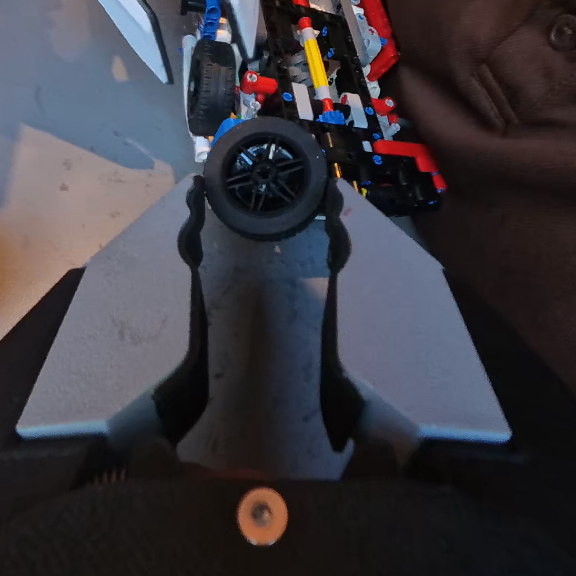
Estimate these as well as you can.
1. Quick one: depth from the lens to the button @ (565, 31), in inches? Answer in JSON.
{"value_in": 6.5}
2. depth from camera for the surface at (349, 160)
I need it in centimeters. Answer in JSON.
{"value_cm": 18.8}
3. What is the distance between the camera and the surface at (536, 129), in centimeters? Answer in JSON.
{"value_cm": 17.8}
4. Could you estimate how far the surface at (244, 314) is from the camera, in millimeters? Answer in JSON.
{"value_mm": 188}
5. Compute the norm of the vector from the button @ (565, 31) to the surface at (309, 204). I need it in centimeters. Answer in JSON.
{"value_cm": 13.5}
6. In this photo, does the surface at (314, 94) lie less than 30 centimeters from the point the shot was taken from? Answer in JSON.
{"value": true}
